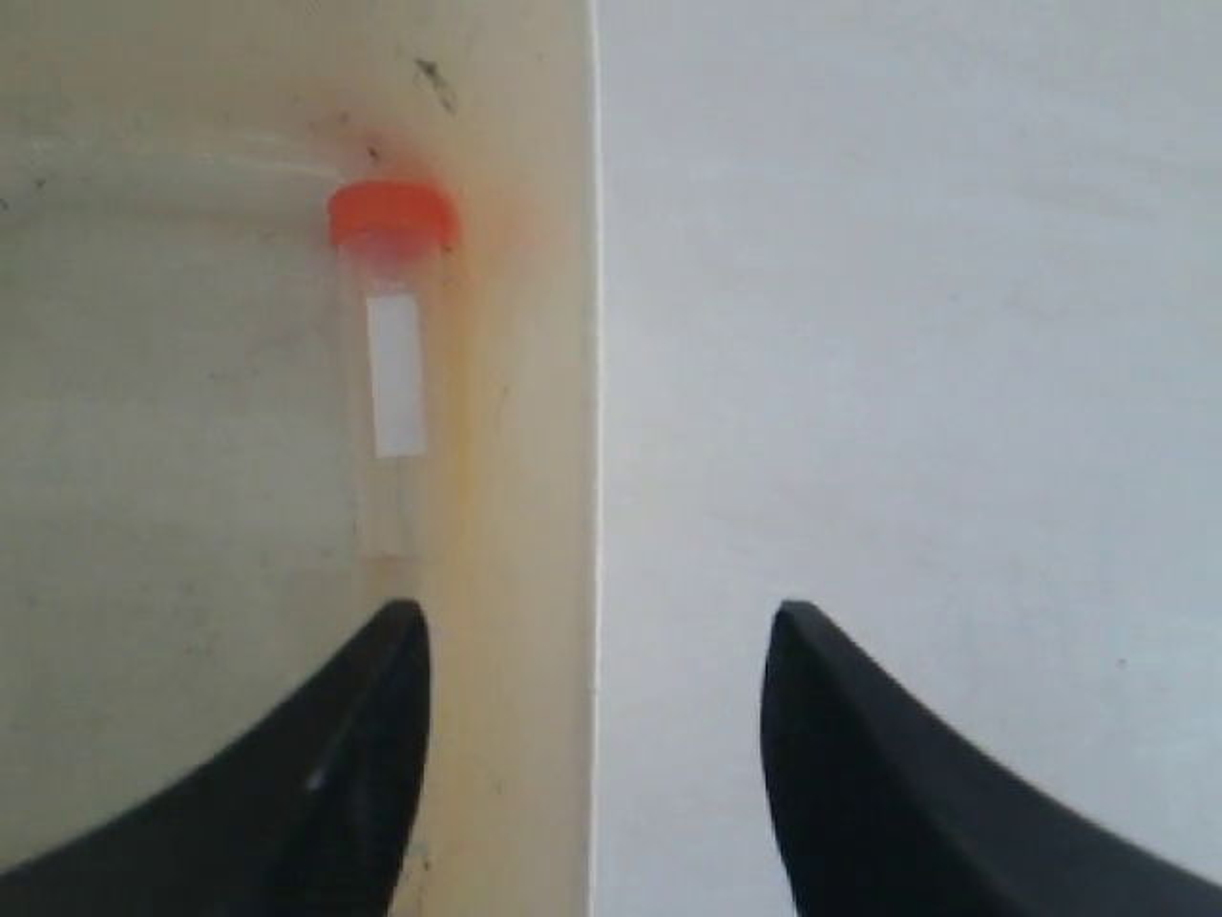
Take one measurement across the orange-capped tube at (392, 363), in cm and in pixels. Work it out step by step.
True span: about 11.3 cm
Opposite edges: (392, 182), (392, 558)
Apparent span = 558 - 182 = 376 px
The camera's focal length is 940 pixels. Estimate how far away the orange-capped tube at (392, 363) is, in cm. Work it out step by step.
Depth = focal length * true span / apparent span = 940 * 11.3 / 376 = 28.2 cm
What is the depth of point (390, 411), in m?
0.287
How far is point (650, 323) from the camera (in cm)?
31.4
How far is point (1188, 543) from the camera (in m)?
0.341
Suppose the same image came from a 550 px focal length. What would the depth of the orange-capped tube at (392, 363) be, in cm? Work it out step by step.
Depth = focal length * true span / apparent span = 550 * 11.3 / 376 = 16.5 cm
